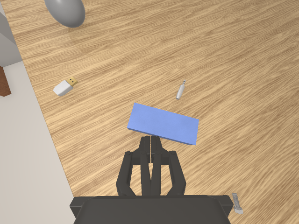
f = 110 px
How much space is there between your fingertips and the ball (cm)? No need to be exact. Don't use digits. Twenty-four centimetres
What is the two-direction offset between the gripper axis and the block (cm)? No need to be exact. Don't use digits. Right two centimetres, then up one centimetre
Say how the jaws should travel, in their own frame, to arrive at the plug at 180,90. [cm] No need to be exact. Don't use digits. Right five centimetres, then up five centimetres, then forward seven centimetres
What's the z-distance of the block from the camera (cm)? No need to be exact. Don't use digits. Sixteen centimetres
